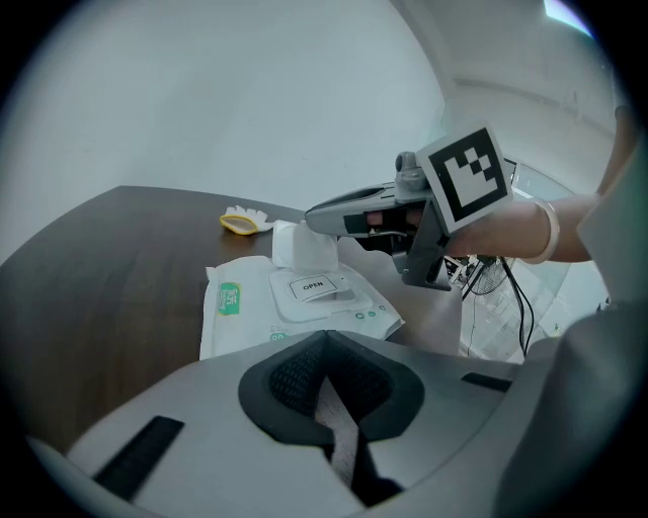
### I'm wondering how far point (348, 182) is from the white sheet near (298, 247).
94.0 cm

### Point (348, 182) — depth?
96.6 cm

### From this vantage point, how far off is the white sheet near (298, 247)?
18.9 cm

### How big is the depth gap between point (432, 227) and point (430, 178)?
2.3 cm

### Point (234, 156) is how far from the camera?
50.8 cm

